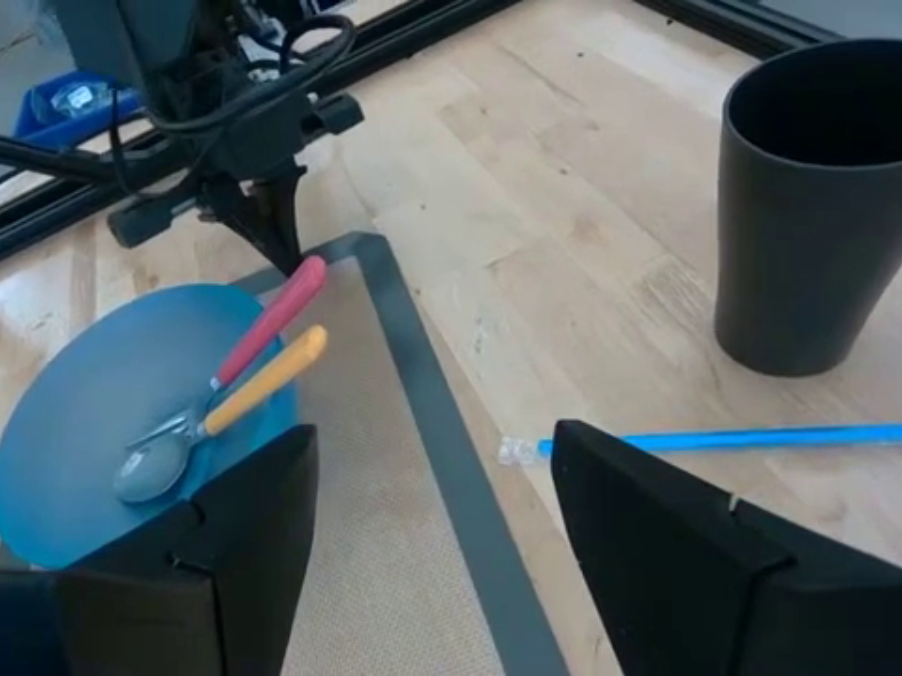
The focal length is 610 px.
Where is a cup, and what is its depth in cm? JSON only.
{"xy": [846, 149], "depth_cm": 25.0}
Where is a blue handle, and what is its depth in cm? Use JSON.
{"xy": [901, 432], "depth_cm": 25.5}
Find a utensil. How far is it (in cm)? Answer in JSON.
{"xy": [153, 468], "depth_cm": 35.4}
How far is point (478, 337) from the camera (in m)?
0.362
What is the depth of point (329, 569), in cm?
30.1
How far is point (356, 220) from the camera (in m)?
0.467
